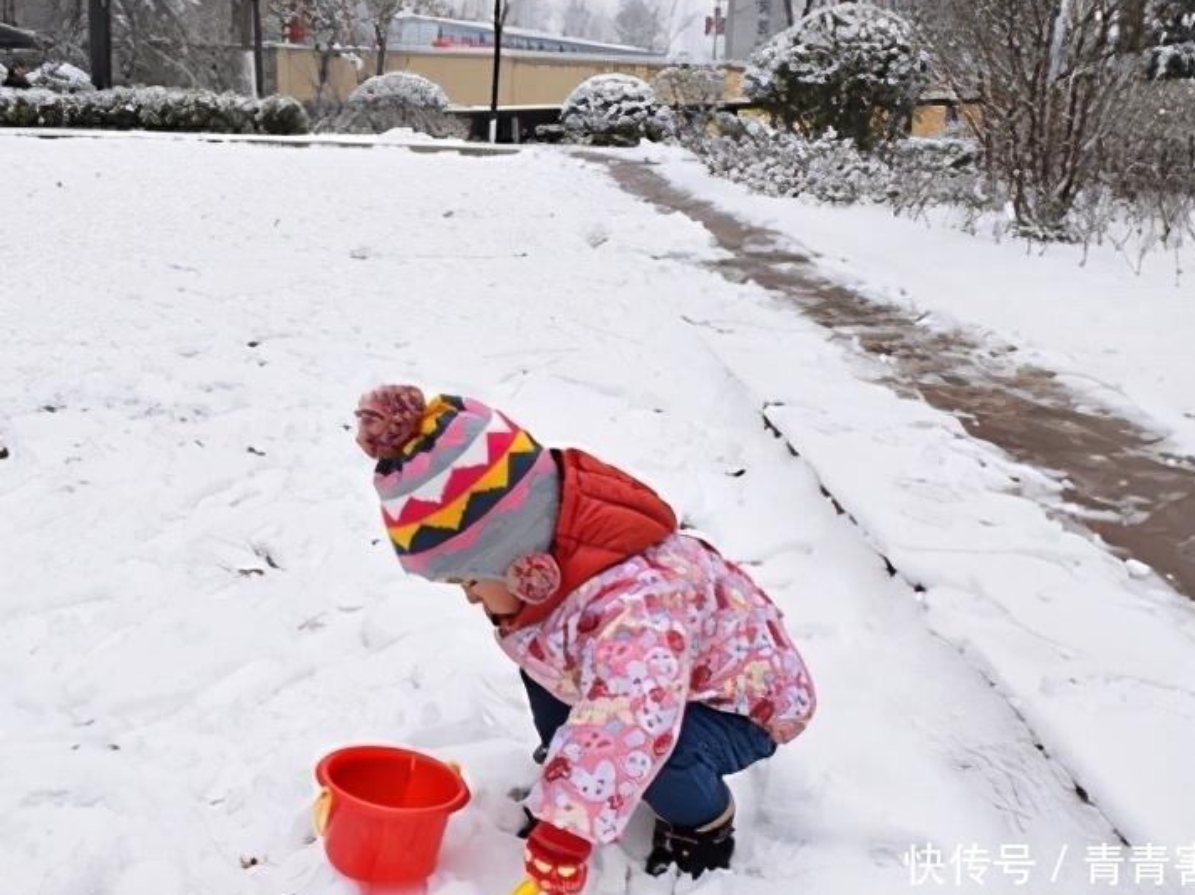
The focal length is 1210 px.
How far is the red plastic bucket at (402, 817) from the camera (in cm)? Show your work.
Endpoints: (314, 802), (468, 802)
True size ≈ 24.6 cm
Size in pixels = 468 − 314 = 154 px
Depth = focal length × true size / size in pixels = 1210 × 24.6 / 154 = 193.3 cm
